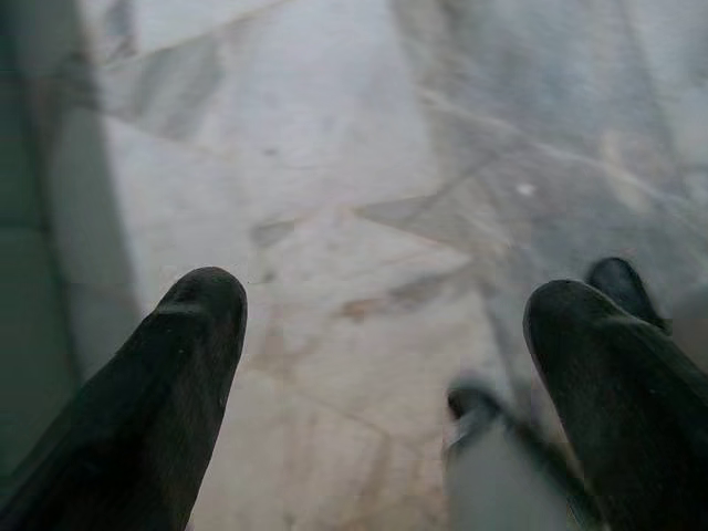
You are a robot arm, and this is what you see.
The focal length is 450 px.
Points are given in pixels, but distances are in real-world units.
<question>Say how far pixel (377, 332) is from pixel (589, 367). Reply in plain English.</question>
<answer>About 60.9 centimeters.</answer>
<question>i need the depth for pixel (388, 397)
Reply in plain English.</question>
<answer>The camera is 67.9 centimeters from pixel (388, 397).</answer>
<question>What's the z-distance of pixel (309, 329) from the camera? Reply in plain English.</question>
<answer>69.8 centimeters from the camera.</answer>
